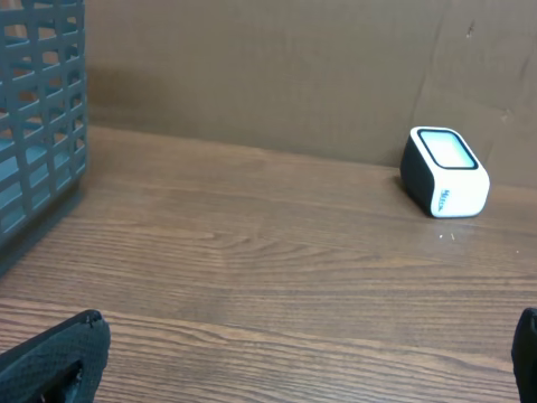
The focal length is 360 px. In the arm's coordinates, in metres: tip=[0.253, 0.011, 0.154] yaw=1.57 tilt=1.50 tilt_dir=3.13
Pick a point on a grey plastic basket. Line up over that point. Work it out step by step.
Grey plastic basket: at (15, 122)
Where the gripper would land: below the image
Error right in the image ≈ -0.216 m
Error up in the image ≈ 0.203 m
Image right, in the arm's axes = (cos(yaw), sin(yaw)) = (cos(1.57), sin(1.57)) = (0.001, 1.000)
Image up, in the arm's axes = (-sin(yaw), cos(yaw)) = (-1.000, 0.001)
Move = error right × image right + error up × image up = -0.216 × (0.001, 1.000) + 0.203 × (-1.000, 0.001) = (-0.203, -0.216) m
Goal = tip + move = (0.253, 0.011) + (-0.203, -0.216) = (0.050, -0.205) m
Length of the move = √((-0.203)² + (-0.216)²) = 0.296 m
Lined up to begin with (within 0.02 m)? 0.296 ≥ 0.02, so no
